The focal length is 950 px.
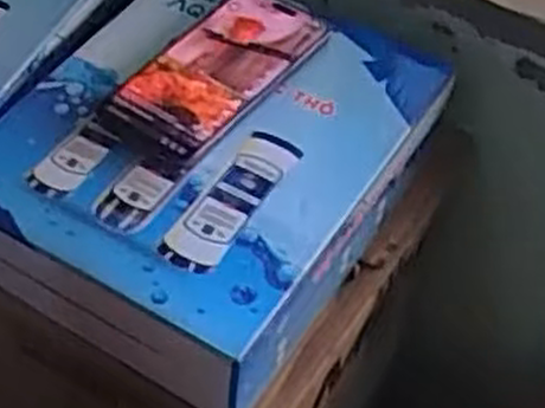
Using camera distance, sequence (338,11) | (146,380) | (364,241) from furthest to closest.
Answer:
(338,11)
(364,241)
(146,380)

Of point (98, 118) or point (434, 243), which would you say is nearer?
point (98, 118)

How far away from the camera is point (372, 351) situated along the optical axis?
30.01 inches

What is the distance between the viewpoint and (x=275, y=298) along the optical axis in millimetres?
515

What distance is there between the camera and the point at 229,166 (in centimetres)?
56.9

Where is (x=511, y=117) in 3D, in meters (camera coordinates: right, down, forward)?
(0.163, -0.060, 0.666)

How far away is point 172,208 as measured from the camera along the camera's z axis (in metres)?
0.55

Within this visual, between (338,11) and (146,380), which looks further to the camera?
(338,11)

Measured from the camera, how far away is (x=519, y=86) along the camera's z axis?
65.0 centimetres

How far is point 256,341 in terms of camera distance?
1.627 feet

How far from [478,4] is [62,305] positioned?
1.077 ft

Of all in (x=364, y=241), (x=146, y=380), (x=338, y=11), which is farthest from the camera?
(x=338, y=11)

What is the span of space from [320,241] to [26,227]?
0.17m

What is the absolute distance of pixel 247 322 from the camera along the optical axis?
50.3cm

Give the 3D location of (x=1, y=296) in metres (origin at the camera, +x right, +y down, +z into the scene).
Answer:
(-0.172, 0.059, 0.595)

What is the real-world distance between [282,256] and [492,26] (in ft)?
0.74

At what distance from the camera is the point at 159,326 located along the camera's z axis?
505 mm

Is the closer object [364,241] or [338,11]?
[364,241]

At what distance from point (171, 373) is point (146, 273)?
5.9cm

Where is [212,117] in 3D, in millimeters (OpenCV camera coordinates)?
(-37, -53, 583)

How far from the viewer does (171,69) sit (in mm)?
607

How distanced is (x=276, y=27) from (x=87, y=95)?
0.441ft

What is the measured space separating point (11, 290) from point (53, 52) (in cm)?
17.3
